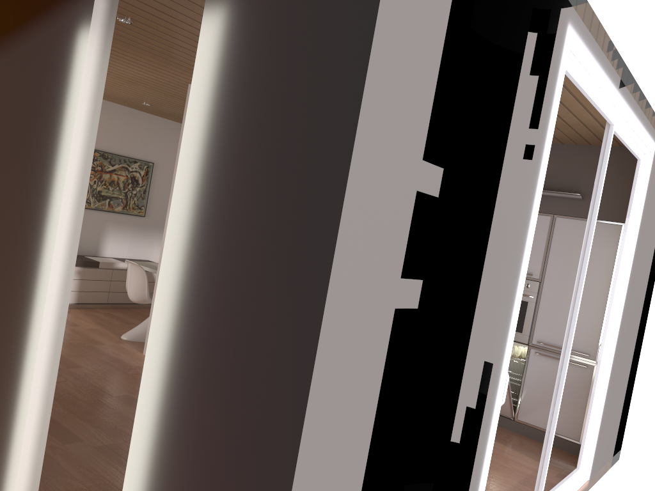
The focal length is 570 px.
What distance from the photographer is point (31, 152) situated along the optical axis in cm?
251

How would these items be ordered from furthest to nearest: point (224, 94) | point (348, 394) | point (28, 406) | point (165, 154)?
point (165, 154) > point (28, 406) > point (224, 94) > point (348, 394)

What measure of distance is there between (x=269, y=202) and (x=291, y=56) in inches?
16.2

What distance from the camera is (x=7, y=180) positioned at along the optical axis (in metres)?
2.64

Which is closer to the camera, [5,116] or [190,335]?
[190,335]

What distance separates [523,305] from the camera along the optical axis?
5301mm

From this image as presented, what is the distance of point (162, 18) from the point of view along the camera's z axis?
364 cm

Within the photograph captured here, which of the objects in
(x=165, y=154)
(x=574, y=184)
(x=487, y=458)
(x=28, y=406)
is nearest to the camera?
(x=28, y=406)

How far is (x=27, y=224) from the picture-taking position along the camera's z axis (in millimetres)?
2475

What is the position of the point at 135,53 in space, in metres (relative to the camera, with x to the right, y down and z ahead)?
(-1.58, -1.59, 4.68)

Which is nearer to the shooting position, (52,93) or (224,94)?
(224,94)

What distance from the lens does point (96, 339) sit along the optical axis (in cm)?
588

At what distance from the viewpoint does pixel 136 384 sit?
472 centimetres

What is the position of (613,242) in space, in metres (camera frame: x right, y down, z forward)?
(2.46, -0.02, 4.88)

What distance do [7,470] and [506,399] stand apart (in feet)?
13.4

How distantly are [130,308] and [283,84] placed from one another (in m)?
6.75

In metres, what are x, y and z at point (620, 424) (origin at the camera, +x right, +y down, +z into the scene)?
(2.63, 1.61, 5.09)

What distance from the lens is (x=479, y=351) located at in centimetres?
226

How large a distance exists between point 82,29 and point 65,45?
0.13m

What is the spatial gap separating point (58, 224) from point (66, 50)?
736 millimetres

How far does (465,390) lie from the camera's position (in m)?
2.22

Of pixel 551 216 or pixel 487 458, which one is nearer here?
pixel 487 458

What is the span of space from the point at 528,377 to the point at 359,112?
448 centimetres
